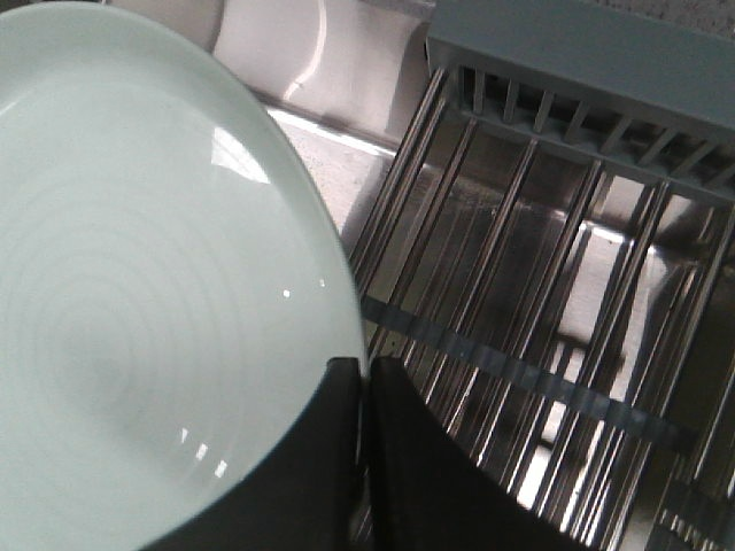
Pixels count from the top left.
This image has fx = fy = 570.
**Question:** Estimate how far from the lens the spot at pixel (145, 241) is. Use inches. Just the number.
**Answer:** 6.0

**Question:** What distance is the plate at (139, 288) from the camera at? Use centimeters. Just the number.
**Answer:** 15.4

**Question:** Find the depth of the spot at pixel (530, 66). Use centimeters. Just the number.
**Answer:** 24.8

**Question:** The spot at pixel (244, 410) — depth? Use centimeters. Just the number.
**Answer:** 14.6

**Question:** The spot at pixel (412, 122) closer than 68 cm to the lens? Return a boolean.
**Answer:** True

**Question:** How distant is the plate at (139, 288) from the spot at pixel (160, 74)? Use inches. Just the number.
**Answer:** 2.2

